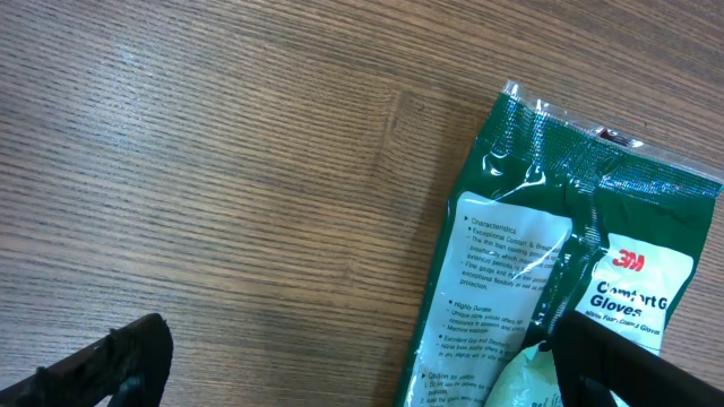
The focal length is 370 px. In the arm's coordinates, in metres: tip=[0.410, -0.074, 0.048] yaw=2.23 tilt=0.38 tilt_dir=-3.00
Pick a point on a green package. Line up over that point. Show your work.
Green package: at (579, 214)
Spot straight below the gripper: (332, 269)
Error right in the image ≈ 0.105 m
Error up in the image ≈ 0.023 m
Image right, in the arm's axes = (cos(yaw), sin(yaw)) = (cos(2.23), sin(2.23)) = (-0.612, 0.790)
Image up, in the arm's axes = (-sin(yaw), cos(yaw)) = (-0.790, -0.612)
Move = error right × image right + error up × image up = 0.105 × (-0.612, 0.790) + 0.023 × (-0.790, -0.612) = (-0.082, 0.069) m
Goal = tip + move = (0.410, -0.074) + (-0.082, 0.069) = (0.328, -0.005) m
Length of the move = √((-0.082)² + 0.069²) = 0.107 m
Lined up to begin with (within 0.02 m)? 0.107 ≥ 0.02, so no
